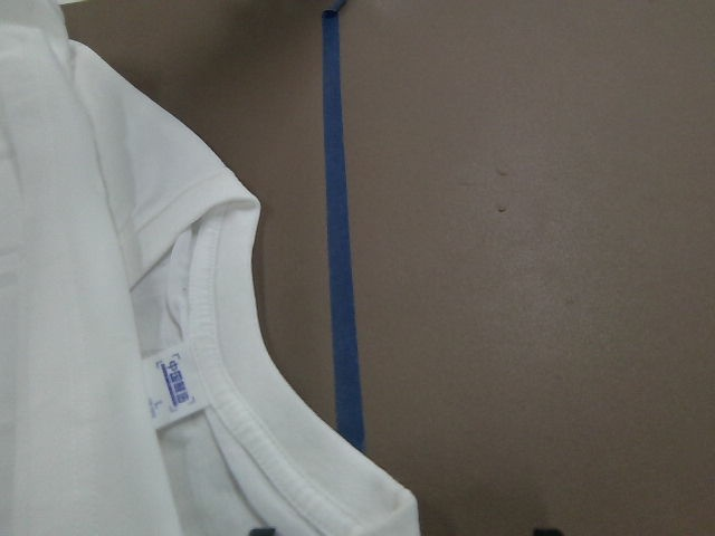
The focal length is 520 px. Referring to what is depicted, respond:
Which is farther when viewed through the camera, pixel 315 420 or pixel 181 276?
pixel 181 276

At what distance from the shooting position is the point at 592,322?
0.200m

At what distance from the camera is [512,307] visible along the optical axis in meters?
0.207

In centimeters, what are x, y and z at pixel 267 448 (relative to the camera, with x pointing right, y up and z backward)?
(-3.3, -6.6, -18.8)

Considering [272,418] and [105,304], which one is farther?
[105,304]

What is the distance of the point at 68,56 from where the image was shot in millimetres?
305

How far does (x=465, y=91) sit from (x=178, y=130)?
0.156 m

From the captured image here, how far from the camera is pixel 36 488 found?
188 millimetres

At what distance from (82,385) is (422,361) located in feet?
0.453

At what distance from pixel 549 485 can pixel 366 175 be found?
153 mm

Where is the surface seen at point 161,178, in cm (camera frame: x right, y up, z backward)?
(-10.0, 4.5, -26.2)

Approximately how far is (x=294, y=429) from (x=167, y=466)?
0.048m

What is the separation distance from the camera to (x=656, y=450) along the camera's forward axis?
0.174m

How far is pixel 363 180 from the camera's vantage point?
0.250 metres

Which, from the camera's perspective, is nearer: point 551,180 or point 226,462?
point 226,462

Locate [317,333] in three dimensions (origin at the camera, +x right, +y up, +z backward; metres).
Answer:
(-0.017, -0.027, -0.211)

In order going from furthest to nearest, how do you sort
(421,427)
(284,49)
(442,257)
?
(284,49) > (442,257) > (421,427)

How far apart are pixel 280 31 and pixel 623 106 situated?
200mm

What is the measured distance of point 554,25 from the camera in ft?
0.962

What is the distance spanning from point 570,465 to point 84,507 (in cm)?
17.0

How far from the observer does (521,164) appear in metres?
0.244

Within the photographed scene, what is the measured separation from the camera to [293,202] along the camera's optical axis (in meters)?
0.248

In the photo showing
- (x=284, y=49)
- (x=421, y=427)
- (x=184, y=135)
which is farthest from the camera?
(x=284, y=49)
